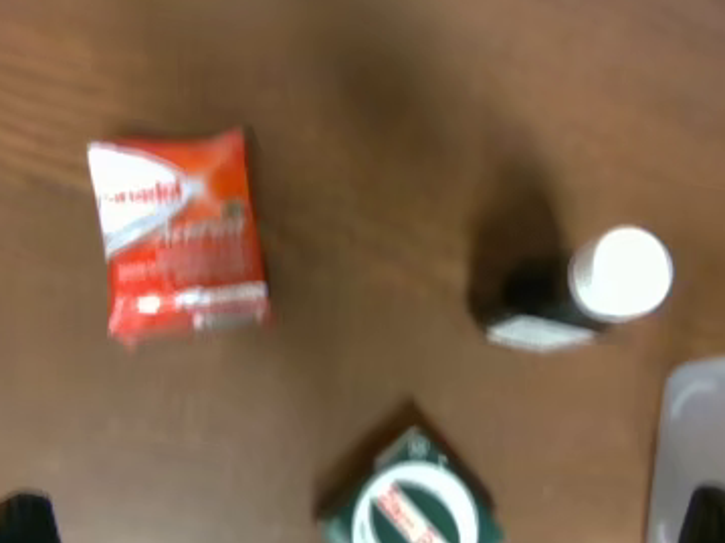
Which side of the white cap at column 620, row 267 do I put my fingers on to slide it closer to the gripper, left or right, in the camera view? Right
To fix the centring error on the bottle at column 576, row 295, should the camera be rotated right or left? Right
